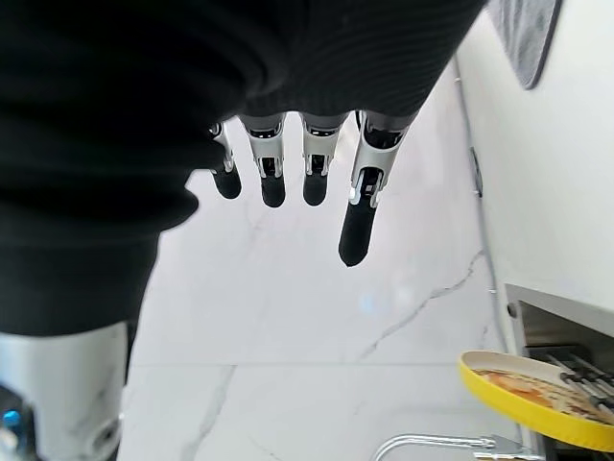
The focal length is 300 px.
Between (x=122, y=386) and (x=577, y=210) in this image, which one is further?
(x=577, y=210)

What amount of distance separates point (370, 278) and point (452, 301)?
18.5 cm

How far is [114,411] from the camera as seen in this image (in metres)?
0.064

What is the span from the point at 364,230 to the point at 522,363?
0.470 metres

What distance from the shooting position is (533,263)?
416 millimetres

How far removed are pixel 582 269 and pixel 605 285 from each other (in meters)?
0.039

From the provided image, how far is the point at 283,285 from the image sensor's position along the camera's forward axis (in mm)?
835

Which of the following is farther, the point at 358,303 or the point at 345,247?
the point at 358,303

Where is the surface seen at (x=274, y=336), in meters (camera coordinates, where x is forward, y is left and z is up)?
(0.838, 0.051, -0.250)

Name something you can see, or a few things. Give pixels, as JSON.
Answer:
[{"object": "yellow plate", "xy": [537, 400]}]

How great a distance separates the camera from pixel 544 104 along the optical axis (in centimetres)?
33.2

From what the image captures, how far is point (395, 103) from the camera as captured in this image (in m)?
0.078

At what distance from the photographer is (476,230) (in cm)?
67.7

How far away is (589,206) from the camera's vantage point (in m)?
0.268

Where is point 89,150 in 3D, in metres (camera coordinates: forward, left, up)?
(0.044, 0.030, 0.014)

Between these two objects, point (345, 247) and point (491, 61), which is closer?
point (345, 247)

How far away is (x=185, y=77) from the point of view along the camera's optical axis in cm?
4.9

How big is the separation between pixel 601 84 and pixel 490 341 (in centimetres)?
57.3
